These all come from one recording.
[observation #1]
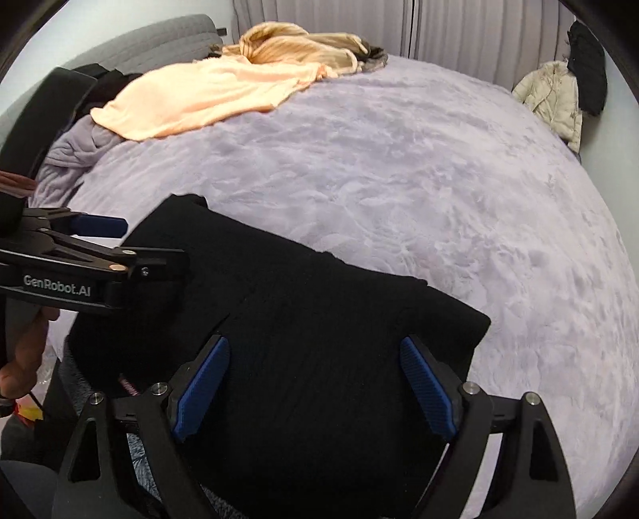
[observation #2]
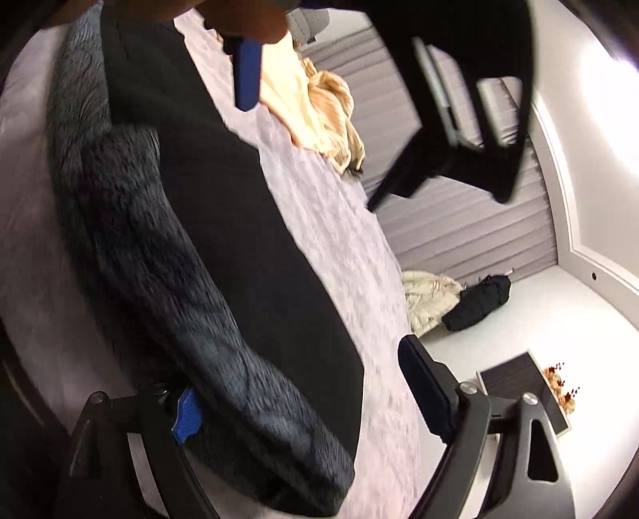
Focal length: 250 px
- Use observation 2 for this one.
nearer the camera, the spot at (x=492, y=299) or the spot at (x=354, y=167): spot at (x=354, y=167)
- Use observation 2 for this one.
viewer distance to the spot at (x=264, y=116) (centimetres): 42
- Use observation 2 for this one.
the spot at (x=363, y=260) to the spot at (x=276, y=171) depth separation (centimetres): 28
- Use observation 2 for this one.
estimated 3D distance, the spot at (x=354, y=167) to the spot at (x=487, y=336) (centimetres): 166
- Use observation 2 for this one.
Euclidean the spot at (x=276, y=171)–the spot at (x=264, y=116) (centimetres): 16
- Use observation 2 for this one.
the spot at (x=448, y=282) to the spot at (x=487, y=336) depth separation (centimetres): 43
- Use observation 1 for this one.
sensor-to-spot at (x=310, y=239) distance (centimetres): 22
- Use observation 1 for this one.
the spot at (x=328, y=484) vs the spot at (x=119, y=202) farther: spot at (x=119, y=202)
